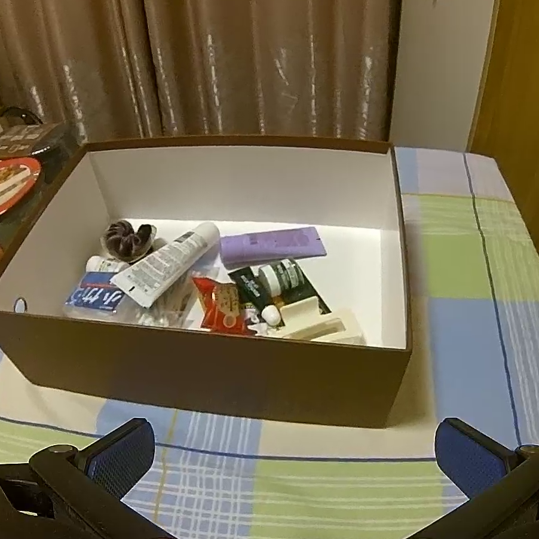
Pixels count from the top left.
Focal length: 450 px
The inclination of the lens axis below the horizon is 46 degrees.
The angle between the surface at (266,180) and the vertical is 1 degree.
